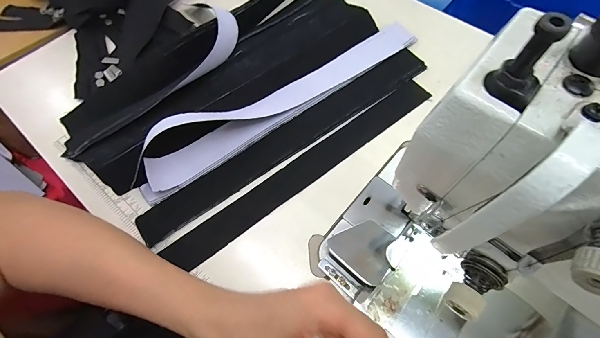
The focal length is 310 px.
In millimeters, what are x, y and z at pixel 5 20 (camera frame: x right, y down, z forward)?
(-459, -231, 478)

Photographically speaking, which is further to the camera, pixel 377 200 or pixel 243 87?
pixel 243 87

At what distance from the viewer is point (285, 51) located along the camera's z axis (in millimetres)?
392

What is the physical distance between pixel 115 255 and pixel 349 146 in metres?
0.253

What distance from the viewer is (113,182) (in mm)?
329

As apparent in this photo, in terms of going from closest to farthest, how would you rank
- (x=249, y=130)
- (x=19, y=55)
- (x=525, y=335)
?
1. (x=525, y=335)
2. (x=249, y=130)
3. (x=19, y=55)

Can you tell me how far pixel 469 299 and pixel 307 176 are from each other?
20.4 cm

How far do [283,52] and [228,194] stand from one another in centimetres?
19.4

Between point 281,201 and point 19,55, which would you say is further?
point 19,55

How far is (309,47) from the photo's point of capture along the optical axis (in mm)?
405

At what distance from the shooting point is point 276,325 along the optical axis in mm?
202

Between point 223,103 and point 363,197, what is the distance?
195 mm

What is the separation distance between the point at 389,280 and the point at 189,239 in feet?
0.664

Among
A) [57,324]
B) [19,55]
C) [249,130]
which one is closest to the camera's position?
[249,130]

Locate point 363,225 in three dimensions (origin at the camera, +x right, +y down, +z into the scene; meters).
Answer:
(0.063, 0.057, 0.308)

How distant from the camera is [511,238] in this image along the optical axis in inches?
5.93

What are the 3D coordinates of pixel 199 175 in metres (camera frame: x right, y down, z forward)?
(-0.111, 0.007, 0.339)

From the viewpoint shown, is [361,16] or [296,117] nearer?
[296,117]

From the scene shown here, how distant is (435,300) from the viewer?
283 mm

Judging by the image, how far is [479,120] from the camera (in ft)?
0.401

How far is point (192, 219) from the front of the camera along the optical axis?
1.054ft

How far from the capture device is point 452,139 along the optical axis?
135 millimetres

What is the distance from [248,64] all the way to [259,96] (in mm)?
43
